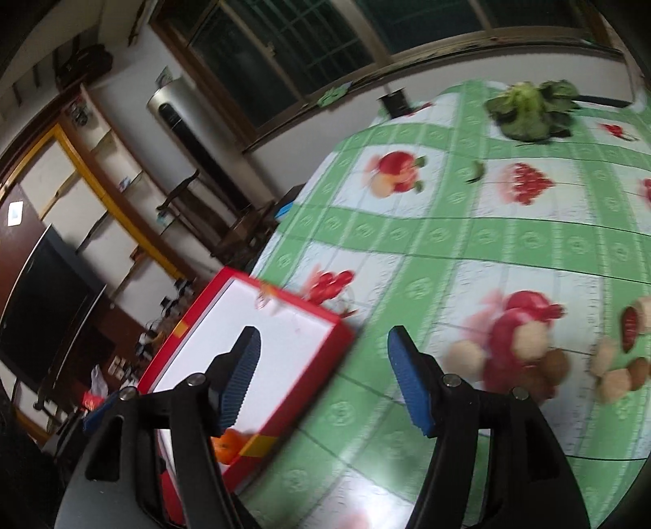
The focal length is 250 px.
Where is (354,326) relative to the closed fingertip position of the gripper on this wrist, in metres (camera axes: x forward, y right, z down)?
(0.093, 0.028, 0.016)

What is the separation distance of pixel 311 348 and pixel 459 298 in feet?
0.446

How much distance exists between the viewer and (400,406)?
149 millimetres

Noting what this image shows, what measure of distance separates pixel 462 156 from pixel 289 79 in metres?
1.509

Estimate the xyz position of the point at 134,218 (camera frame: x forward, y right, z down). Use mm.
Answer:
(1453, -1397, -370)

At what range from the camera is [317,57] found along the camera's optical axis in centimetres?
119.2

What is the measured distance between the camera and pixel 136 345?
4.611ft

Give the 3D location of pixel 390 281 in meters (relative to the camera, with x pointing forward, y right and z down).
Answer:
(0.236, 0.065, 0.013)

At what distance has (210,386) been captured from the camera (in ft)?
0.239

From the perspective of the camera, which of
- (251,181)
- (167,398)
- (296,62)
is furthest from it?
(251,181)

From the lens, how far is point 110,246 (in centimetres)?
139.2

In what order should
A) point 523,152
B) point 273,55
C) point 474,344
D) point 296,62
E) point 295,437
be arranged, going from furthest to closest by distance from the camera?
1. point 296,62
2. point 273,55
3. point 523,152
4. point 295,437
5. point 474,344

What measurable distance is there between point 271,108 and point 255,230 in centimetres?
97.9

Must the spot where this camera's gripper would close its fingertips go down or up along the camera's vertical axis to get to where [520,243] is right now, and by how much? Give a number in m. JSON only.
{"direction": "up", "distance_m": 0.059}

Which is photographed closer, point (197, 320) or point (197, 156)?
point (197, 320)

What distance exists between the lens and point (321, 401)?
0.606 ft

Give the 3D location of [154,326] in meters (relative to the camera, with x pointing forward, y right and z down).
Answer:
(1.536, -1.262, 0.432)

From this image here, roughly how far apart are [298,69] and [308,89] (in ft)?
0.562

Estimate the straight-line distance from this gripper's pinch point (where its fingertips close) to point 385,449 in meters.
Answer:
0.093

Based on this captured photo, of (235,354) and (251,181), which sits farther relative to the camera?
(251,181)

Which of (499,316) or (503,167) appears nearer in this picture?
(499,316)

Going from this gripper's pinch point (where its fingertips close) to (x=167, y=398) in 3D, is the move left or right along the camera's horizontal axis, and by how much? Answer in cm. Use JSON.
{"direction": "left", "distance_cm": 5.6}

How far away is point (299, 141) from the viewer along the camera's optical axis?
157.5cm

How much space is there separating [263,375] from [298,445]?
0.267ft

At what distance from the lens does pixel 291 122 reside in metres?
1.483

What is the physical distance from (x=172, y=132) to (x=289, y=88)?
903 mm

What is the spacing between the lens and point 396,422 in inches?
5.57
